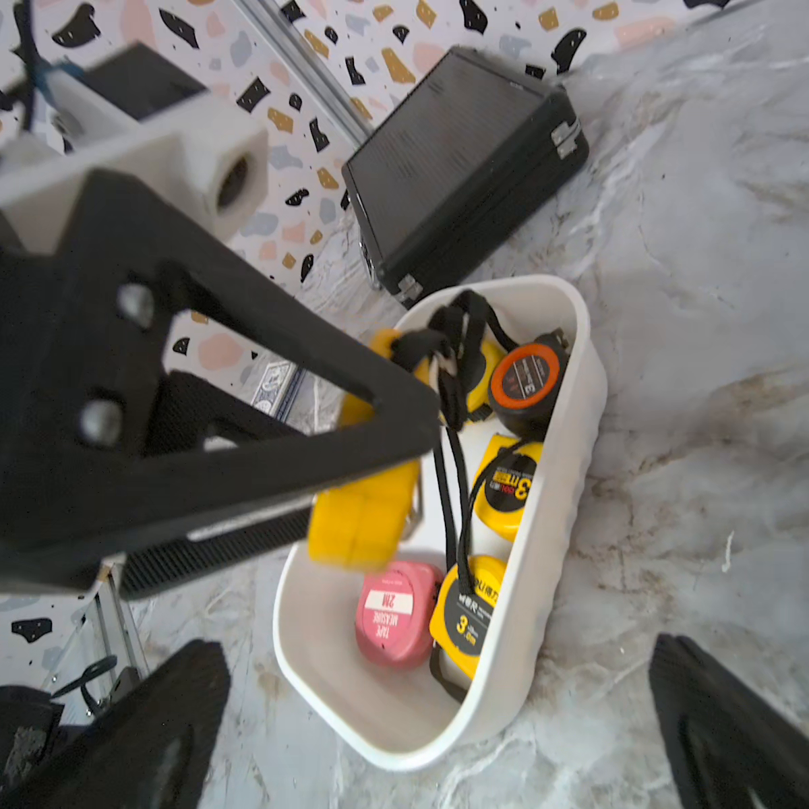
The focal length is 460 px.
Left or right: where is the black case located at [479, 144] relative to the jaws? Reply in plain English.
Right, that's it.
How much space is there between your fingertips and the pink tape measure? Reply in plain English.
approx 192 millimeters
Tool tip moves 200 millimeters along its heading. Still short of the black case afterwards? Yes or no?
Yes.
